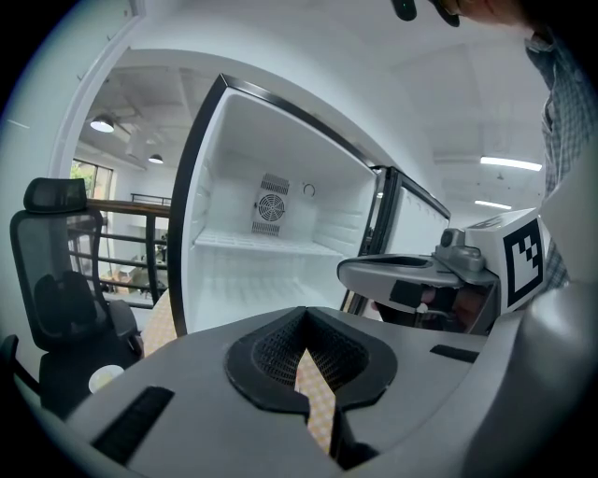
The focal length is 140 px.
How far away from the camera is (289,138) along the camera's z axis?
0.26 m

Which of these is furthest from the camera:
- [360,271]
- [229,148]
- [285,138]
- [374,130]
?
[374,130]

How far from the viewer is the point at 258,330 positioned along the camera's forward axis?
0.07 m

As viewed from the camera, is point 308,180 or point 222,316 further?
point 308,180

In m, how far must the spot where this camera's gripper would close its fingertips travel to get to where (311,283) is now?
0.40

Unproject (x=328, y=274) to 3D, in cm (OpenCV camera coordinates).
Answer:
(8.3, 12.0, 43.1)

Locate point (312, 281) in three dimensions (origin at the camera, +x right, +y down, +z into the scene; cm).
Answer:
(3.7, 15.8, 48.7)

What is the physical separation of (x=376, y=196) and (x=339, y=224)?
13.3 cm

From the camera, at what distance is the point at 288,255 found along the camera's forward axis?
49.7cm

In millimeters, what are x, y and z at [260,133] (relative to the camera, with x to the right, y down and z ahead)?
(-86, -213, 248)

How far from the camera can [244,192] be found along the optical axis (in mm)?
374

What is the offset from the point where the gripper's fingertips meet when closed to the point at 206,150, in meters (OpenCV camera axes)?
(-0.135, -0.168, 0.040)

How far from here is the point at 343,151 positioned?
0.882ft

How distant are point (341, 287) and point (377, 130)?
189.9 cm

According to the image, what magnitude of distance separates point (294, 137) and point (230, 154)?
19.4 centimetres

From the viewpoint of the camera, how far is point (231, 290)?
1.195 ft

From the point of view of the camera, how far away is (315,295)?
0.45m

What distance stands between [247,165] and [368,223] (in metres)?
0.37

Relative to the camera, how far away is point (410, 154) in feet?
5.86

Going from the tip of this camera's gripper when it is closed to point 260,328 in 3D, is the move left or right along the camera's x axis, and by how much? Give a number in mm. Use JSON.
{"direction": "left", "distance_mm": 31}

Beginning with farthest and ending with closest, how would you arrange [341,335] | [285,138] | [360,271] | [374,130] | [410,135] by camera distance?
[410,135], [374,130], [285,138], [360,271], [341,335]

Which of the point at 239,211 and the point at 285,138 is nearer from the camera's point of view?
the point at 285,138

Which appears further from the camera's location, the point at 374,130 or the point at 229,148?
the point at 374,130

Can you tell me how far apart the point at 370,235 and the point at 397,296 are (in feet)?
0.93

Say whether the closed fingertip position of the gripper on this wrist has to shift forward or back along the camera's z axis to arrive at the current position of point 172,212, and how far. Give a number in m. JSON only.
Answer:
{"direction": "forward", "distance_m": 0.033}

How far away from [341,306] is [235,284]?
12.78 inches

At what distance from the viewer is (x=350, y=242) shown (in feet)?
1.25
